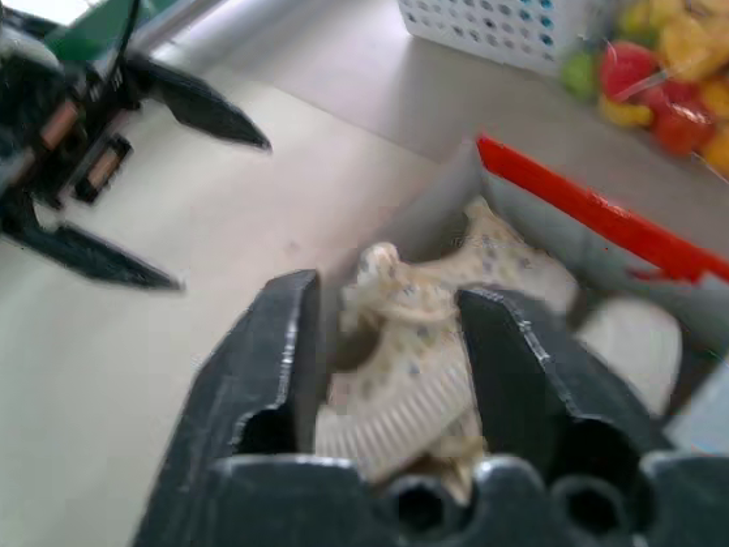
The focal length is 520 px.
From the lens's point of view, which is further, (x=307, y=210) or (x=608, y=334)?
(x=307, y=210)

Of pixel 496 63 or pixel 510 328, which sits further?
pixel 496 63

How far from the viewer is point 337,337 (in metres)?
0.27

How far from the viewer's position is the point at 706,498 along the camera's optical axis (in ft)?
0.19

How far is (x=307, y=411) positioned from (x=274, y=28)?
475 mm

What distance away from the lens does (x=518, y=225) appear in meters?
0.28

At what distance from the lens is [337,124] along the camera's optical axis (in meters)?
0.39

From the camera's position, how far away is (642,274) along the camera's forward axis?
232 mm

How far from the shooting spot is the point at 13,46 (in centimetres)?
19.7

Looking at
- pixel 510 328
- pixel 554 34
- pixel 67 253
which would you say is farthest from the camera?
pixel 554 34

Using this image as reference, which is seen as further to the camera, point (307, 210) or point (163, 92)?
point (307, 210)

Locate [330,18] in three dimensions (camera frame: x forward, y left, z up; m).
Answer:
(0.454, 0.030, 0.225)

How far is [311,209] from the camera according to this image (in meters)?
0.35

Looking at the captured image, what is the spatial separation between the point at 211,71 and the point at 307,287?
44.5cm

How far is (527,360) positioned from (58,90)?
208mm

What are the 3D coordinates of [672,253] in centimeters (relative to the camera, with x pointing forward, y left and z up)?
(20.8, -12.3, 0.8)

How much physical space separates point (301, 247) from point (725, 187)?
0.808 feet

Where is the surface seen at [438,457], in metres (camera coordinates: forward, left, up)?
(0.227, -0.032, -0.081)

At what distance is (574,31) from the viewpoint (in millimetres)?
318

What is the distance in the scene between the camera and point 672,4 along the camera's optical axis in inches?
11.77

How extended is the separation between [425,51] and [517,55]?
7.7 centimetres

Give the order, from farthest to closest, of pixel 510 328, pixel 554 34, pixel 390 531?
pixel 554 34 → pixel 510 328 → pixel 390 531

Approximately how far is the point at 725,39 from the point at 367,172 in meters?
0.21
